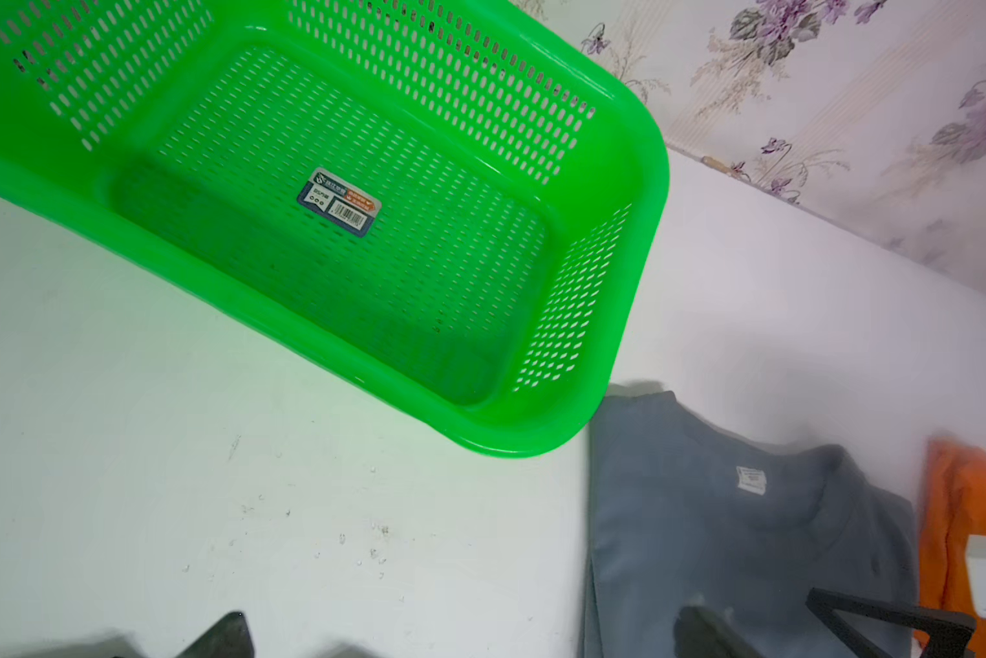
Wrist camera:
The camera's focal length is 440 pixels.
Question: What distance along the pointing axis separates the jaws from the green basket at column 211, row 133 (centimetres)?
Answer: 29.8 cm

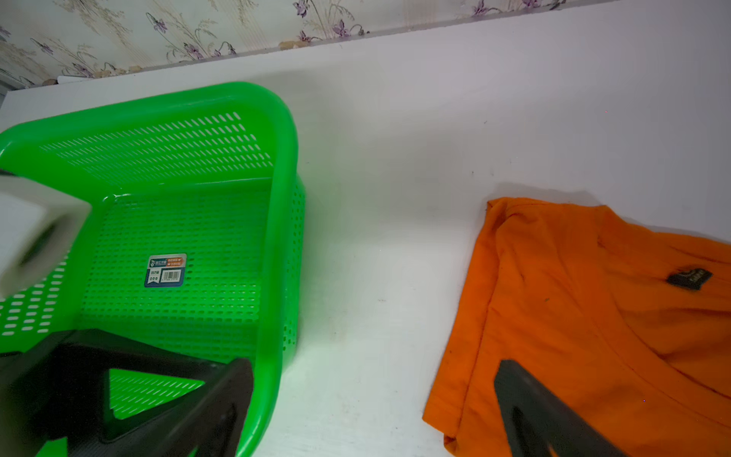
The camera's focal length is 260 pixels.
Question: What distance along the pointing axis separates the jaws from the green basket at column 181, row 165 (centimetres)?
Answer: 21.4 cm

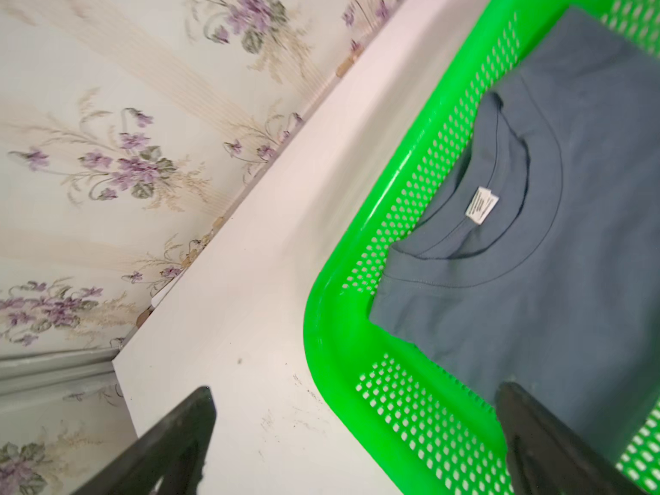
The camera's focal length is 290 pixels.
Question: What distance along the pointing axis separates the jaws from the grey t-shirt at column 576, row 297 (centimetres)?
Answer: 12.1 cm

